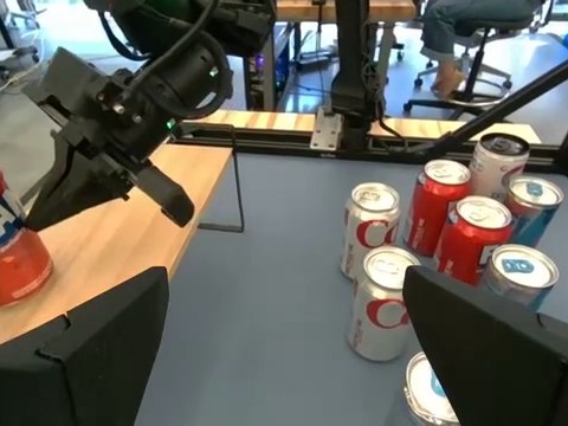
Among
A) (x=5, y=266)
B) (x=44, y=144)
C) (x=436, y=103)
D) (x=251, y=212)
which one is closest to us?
(x=5, y=266)

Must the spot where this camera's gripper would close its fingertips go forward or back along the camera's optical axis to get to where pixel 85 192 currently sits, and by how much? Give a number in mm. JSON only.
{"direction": "forward", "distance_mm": 183}

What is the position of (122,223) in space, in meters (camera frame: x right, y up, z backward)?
(-0.166, -0.010, -0.380)

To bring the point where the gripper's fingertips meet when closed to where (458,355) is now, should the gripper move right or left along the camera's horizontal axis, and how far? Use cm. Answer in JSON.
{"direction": "right", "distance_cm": 3.7}

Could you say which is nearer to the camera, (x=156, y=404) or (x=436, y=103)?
(x=156, y=404)

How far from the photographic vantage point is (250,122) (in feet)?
2.938

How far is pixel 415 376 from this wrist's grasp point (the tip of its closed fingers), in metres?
0.227

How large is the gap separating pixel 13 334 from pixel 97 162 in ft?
0.488

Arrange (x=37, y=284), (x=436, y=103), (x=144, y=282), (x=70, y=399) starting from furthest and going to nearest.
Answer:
1. (x=436, y=103)
2. (x=37, y=284)
3. (x=144, y=282)
4. (x=70, y=399)

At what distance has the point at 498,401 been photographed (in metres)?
0.075

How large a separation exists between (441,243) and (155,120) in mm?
361

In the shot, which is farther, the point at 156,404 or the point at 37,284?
the point at 156,404

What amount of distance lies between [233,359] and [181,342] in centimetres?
6.8

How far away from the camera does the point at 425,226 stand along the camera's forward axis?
52.5 cm

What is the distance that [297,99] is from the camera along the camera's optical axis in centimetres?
276.5

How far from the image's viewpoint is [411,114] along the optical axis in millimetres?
2707

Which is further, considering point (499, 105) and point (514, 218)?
point (499, 105)

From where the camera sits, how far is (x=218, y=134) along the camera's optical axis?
33.31 inches

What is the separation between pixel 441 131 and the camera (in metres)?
0.831

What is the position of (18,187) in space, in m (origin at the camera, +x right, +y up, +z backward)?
(-1.494, 0.144, -2.020)

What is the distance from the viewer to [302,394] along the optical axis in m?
0.402

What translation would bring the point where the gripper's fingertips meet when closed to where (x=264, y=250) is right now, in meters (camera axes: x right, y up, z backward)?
(-0.031, -0.036, -0.465)

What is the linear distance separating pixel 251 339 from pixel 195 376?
0.253 ft

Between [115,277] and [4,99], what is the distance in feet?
11.930

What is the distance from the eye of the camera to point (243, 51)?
1.103 feet

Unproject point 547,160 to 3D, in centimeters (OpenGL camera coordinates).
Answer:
(46.8, 9.4, -72.0)

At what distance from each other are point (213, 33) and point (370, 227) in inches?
10.54
